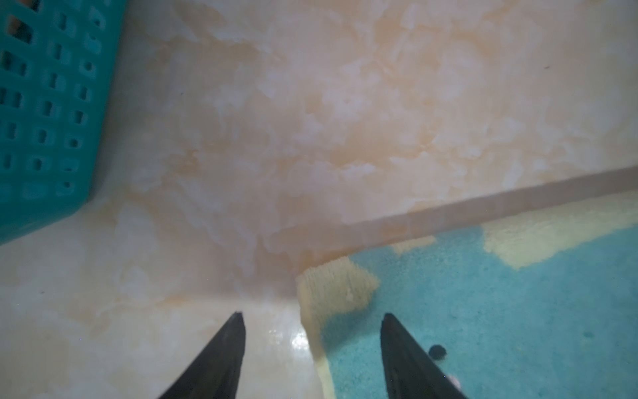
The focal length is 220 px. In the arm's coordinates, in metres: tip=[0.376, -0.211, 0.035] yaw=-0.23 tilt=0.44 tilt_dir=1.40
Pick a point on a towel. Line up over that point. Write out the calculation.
Towel: at (500, 311)
Where the gripper would land: (311, 297)
Offset right in the image ≈ 0.095 m
Offset up in the image ≈ -0.003 m
Image right, in the arm's axes = (cos(yaw), sin(yaw)) = (cos(-0.23), sin(-0.23)) = (0.974, -0.228)
Image up, in the arm's axes = (-sin(yaw), cos(yaw)) = (0.228, 0.974)
Move = offset right × image right + offset up × image up = 0.095 × (0.974, -0.228) + (-0.003) × (0.228, 0.974) = (0.092, -0.025) m
New position = tip + move = (0.376, -0.211) + (0.092, -0.025) = (0.468, -0.236) m
Length of the move = √(0.092² + (-0.025)²) = 0.095 m
Lined up already (within 0.02 m)? 0.095 ≥ 0.02, so no
